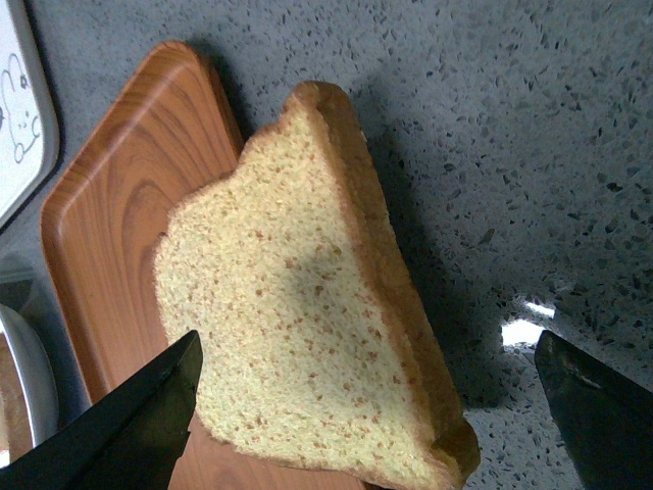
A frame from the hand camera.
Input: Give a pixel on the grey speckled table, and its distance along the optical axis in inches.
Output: [532, 152], 4.4 in
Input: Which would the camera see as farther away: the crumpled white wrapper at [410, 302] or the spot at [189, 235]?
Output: crumpled white wrapper not found
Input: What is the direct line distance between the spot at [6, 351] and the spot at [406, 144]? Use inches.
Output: 14.0 in
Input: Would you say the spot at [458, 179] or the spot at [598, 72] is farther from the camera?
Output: the spot at [458, 179]
